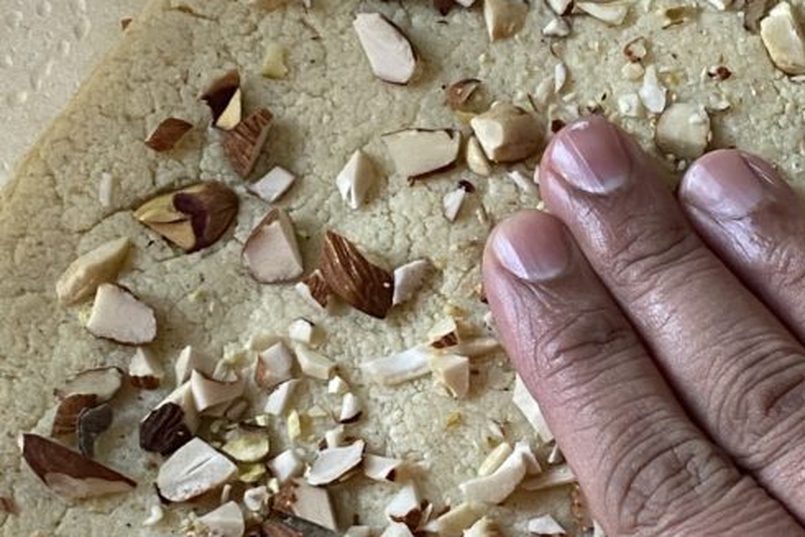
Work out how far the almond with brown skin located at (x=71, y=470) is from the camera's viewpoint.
327 mm from the camera.

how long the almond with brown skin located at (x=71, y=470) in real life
Best guess, 17 mm.

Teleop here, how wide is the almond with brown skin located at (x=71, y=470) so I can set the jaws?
I'd put it at 7 mm.

